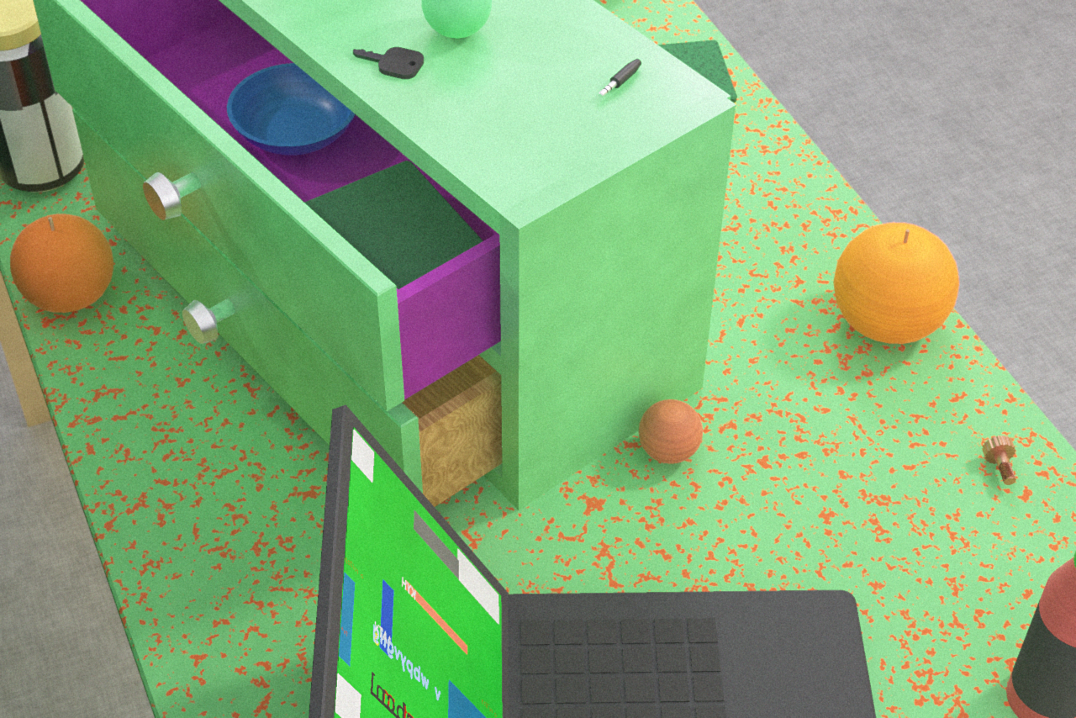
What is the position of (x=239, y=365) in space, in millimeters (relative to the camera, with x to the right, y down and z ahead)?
(-195, 4, 1140)

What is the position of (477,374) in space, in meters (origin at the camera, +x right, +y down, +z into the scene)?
(-0.038, 0.010, 1.111)

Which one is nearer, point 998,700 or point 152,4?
point 998,700

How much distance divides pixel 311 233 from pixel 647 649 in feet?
0.98

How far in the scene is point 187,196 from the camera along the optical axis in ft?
3.38

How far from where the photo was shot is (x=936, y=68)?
9.011 feet

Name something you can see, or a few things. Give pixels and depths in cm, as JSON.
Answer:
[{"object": "plug", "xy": [621, 76], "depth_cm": 96.3}, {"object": "bowl", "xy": [287, 111], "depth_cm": 110.9}]

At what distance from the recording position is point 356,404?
3.289 feet

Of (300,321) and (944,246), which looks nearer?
(300,321)

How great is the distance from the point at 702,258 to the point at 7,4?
50.4 cm

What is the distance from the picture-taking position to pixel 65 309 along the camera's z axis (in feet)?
3.77

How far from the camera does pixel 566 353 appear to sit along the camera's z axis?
39.01 inches

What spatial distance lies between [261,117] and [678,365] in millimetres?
306

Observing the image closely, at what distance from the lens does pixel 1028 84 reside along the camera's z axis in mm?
2722

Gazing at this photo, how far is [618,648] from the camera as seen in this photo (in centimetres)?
98.1

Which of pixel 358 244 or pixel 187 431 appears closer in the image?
pixel 358 244

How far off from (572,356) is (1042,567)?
310 millimetres

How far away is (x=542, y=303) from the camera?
0.94 metres
